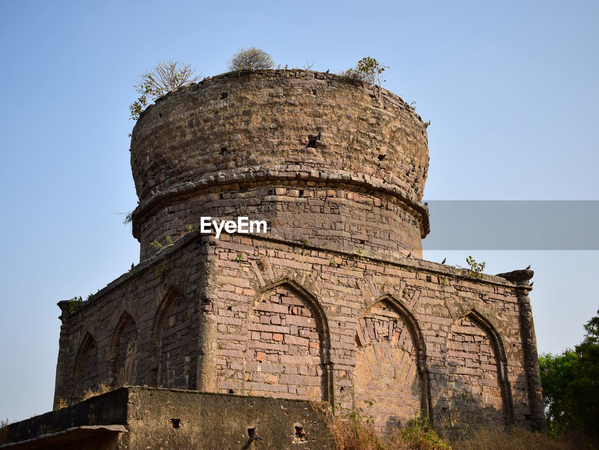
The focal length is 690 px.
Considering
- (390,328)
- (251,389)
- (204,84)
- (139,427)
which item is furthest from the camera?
(204,84)

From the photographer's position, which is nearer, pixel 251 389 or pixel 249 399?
pixel 249 399

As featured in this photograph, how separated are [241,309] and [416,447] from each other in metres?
3.45

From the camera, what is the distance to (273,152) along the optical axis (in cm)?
1374

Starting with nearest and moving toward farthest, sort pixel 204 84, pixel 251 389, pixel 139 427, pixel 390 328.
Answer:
pixel 139 427 → pixel 251 389 → pixel 390 328 → pixel 204 84

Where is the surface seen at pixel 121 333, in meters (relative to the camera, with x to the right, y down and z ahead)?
(-3.31, 2.02, 12.76)

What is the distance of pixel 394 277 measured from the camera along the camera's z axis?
490 inches

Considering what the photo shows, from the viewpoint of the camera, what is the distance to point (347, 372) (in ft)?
36.7

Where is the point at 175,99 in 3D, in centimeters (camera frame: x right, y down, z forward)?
(-264, -268, 1467)

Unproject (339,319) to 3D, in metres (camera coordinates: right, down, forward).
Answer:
(0.66, 1.57, 11.43)

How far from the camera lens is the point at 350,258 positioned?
472 inches

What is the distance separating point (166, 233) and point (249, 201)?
195cm

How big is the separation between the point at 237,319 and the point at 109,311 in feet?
12.4

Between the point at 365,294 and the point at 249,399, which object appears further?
the point at 365,294

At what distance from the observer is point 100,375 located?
13.0 metres

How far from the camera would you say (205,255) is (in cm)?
1051

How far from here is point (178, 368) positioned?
34.4 ft

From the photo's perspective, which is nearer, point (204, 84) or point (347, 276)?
point (347, 276)

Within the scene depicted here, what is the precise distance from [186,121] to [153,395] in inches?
310

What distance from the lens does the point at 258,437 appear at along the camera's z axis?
8.33 metres

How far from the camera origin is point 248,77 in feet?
46.5

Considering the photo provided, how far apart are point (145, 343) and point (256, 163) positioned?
4.25 metres

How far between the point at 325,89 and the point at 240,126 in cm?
194
